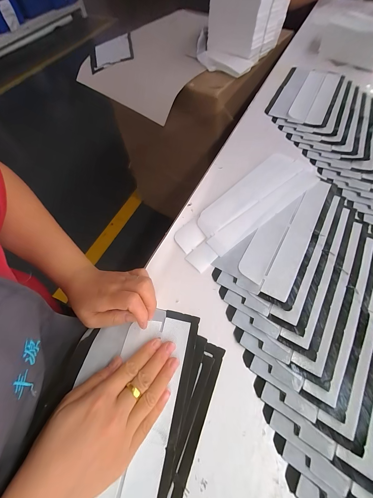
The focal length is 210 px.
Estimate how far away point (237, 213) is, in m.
0.328
